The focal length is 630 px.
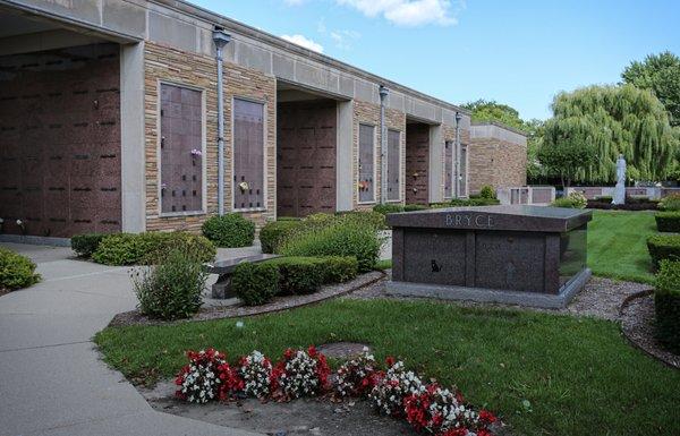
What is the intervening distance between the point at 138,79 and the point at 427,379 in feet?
36.9

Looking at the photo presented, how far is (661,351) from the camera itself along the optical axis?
5.99 metres

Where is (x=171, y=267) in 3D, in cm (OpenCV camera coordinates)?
(-202, 60, 750)

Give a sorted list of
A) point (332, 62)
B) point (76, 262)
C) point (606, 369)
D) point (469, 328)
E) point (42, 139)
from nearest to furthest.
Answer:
point (606, 369), point (469, 328), point (76, 262), point (42, 139), point (332, 62)

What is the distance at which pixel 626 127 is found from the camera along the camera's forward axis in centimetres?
4141

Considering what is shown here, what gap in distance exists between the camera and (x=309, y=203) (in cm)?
2427

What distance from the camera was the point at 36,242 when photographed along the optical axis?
51.1ft

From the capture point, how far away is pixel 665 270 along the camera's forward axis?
737 cm

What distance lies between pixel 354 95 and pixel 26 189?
12.2 m

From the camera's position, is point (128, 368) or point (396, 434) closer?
point (396, 434)

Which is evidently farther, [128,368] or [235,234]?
[235,234]

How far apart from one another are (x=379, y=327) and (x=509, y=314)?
1.71 metres

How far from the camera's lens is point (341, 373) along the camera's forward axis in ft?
15.7

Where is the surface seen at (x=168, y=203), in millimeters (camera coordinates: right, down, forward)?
(-4088, -351, 14898)

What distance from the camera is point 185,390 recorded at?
4.68 metres

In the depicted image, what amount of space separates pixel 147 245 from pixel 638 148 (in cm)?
3751

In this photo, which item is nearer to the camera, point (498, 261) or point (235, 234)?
point (498, 261)

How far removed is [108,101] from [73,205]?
2.66m

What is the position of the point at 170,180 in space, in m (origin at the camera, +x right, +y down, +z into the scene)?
(-4.05, -0.89, 14.95)

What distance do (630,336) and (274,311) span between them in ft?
13.1

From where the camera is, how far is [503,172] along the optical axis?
4103 centimetres

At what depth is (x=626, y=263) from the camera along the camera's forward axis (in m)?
12.5

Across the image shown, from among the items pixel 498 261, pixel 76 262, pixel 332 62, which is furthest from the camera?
pixel 332 62
